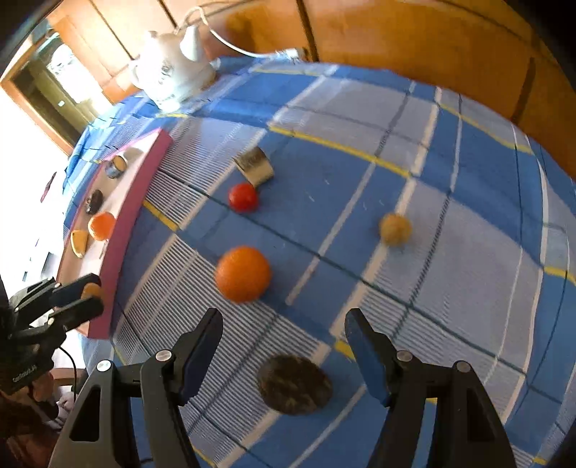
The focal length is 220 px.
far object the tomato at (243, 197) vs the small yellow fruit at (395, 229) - the tomato
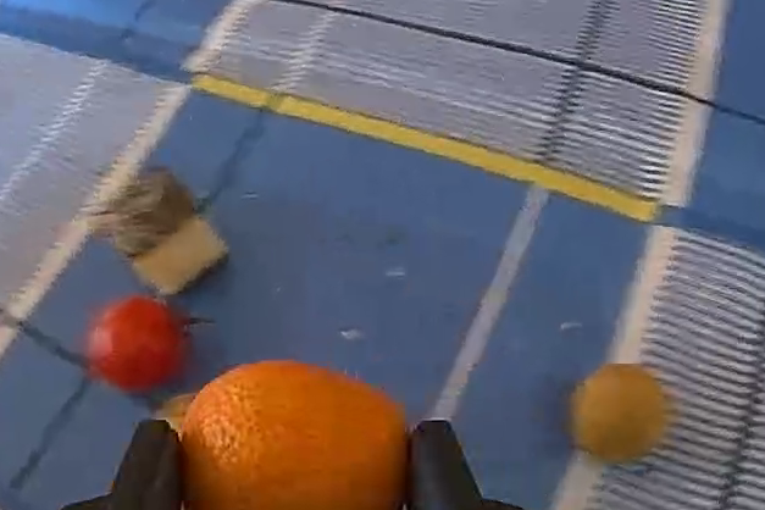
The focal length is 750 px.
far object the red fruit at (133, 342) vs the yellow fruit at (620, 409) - the red fruit
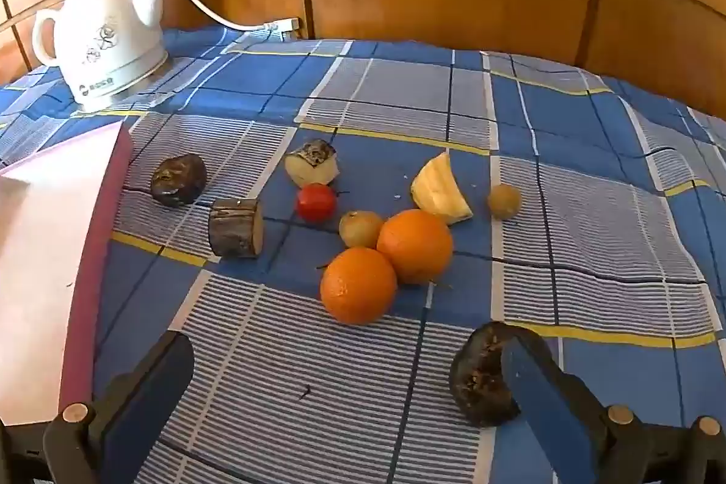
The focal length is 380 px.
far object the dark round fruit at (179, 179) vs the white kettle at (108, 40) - the white kettle
